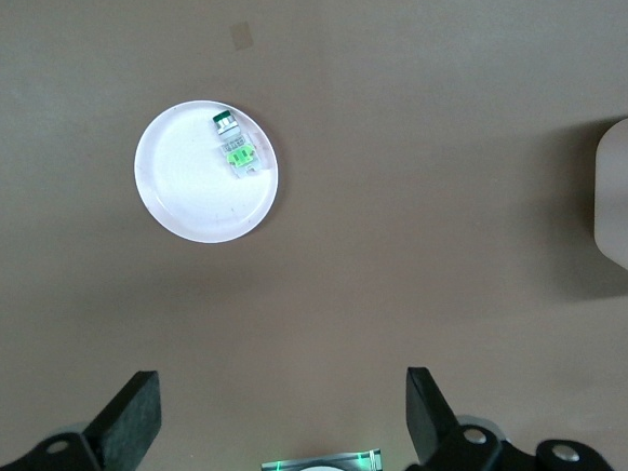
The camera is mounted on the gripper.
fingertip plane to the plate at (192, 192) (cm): 40.2
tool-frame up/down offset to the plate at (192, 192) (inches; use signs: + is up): 2.5
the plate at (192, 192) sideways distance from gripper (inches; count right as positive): -5.9
